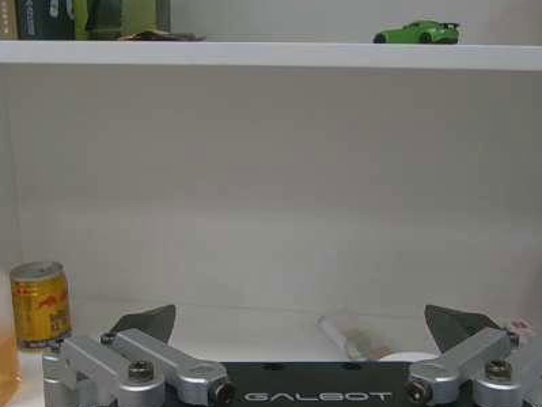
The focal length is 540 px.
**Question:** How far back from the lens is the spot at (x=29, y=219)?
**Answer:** 29.4 inches

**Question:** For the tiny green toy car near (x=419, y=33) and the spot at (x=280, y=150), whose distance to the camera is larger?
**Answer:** the spot at (x=280, y=150)

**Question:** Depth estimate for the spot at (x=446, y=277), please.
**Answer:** 27.7 inches

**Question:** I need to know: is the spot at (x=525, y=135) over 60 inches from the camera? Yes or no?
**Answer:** no

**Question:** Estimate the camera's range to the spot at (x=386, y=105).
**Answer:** 25.9 inches

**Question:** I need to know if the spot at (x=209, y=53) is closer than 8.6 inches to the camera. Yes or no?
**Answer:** no

